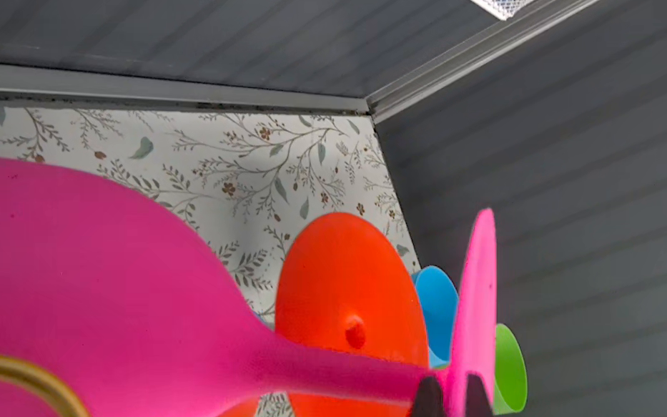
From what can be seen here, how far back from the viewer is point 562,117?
66.2 centimetres

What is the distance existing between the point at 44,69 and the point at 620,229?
0.686 metres

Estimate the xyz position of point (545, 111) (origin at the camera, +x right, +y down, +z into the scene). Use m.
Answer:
(0.324, -0.136, 0.679)

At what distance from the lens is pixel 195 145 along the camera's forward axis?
1.763 ft

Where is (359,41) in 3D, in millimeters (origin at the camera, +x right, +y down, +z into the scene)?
(34, -201, 604)

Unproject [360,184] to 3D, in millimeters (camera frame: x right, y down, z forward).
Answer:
(45, -35, 721)

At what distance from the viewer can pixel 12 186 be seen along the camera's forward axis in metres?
0.133

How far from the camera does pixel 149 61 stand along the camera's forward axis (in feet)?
1.697

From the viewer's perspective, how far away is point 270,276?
0.558 metres

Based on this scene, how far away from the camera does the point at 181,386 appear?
0.406 feet

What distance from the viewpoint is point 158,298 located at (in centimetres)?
12.6

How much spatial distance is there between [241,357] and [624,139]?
66.1 cm

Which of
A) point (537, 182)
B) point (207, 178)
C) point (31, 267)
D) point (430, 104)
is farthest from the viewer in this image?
point (430, 104)

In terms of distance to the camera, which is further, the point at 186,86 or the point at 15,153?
the point at 186,86

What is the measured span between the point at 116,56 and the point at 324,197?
0.913 feet

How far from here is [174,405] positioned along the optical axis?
12.4 cm

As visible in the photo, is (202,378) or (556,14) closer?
(202,378)

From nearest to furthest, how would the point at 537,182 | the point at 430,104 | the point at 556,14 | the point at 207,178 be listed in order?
the point at 207,178 < the point at 556,14 < the point at 537,182 < the point at 430,104

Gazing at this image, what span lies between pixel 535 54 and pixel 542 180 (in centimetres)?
18.5

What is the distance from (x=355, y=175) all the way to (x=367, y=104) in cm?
18.3

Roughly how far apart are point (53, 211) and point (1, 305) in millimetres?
21

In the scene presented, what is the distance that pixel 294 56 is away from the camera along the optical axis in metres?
0.596

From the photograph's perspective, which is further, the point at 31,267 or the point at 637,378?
the point at 637,378
